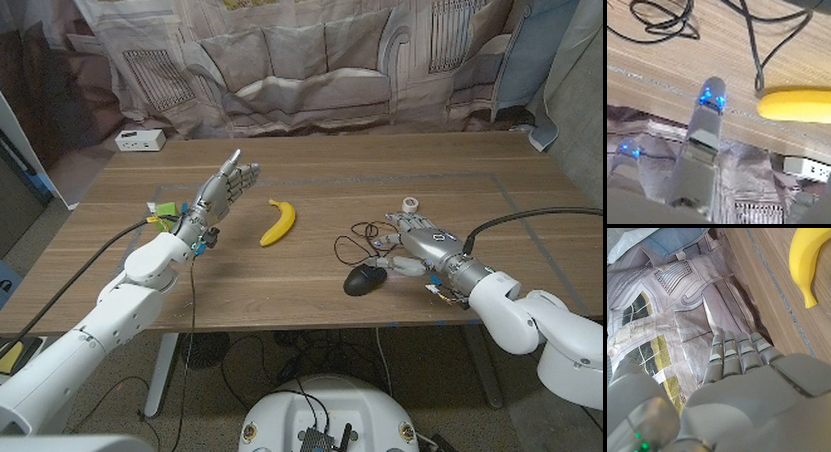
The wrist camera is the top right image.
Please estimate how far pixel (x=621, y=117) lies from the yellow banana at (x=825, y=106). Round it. 0.49 m
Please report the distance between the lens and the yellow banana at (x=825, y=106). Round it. 0.41 m
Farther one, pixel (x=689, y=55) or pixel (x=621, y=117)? Pixel (x=621, y=117)
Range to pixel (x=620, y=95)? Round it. 0.65 m
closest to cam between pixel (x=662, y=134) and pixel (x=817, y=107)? Pixel (x=817, y=107)
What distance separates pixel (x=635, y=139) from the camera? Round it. 0.77 m
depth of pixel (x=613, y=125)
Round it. 0.74 m
